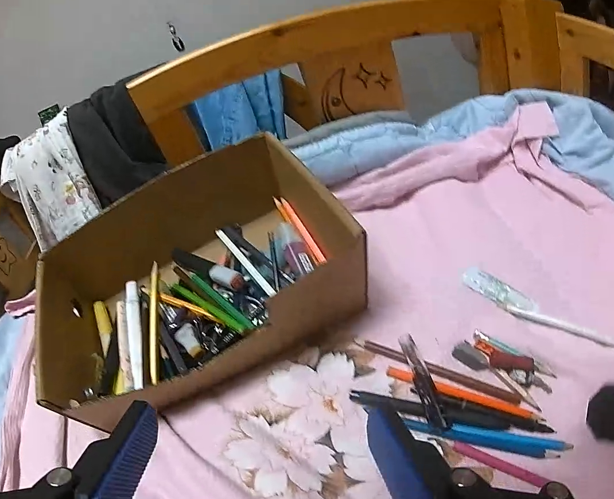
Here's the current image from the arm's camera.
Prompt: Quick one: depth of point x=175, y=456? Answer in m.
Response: 0.235 m.

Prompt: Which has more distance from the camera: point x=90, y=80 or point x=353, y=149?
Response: Point x=90, y=80.

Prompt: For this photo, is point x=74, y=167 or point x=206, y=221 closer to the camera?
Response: Point x=206, y=221.

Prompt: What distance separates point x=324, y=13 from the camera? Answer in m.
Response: 0.339 m.

